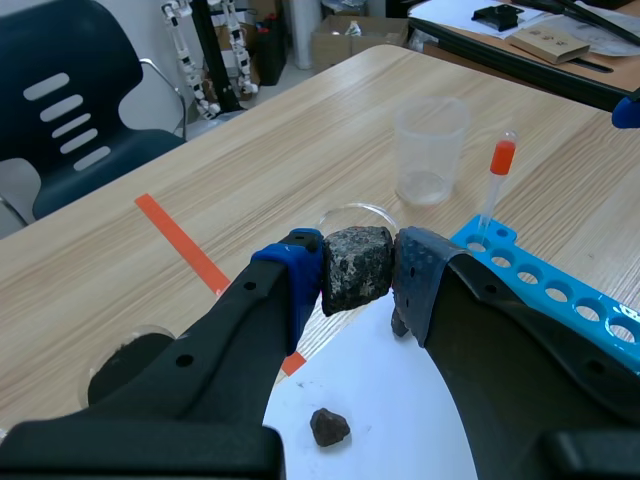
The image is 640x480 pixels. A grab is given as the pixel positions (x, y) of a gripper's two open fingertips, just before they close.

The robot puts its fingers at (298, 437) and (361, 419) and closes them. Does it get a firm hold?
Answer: Yes

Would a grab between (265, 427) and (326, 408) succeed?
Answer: No

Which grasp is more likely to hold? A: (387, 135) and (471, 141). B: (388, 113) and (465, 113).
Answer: A

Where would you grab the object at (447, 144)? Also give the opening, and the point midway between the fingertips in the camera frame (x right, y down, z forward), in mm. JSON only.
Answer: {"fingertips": [[386, 135], [472, 141]], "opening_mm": 90, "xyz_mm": [112, -116, 419]}

